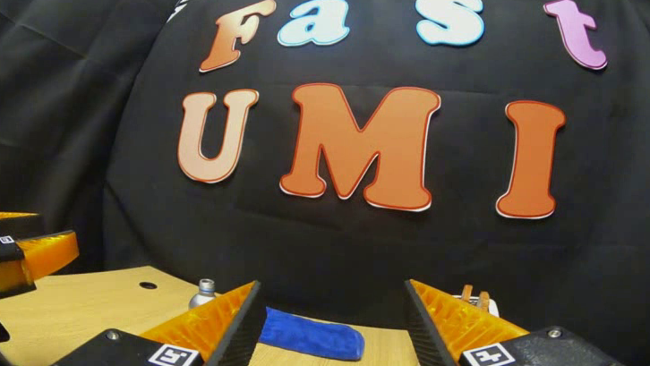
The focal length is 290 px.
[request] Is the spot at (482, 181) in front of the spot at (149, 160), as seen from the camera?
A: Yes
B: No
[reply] A
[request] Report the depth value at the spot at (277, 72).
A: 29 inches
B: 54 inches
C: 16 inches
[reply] A
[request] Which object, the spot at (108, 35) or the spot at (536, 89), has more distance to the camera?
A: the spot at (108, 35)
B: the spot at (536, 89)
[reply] A
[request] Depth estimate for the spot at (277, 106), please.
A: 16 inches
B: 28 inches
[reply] B
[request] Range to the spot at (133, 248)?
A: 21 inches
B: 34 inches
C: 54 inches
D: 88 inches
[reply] B
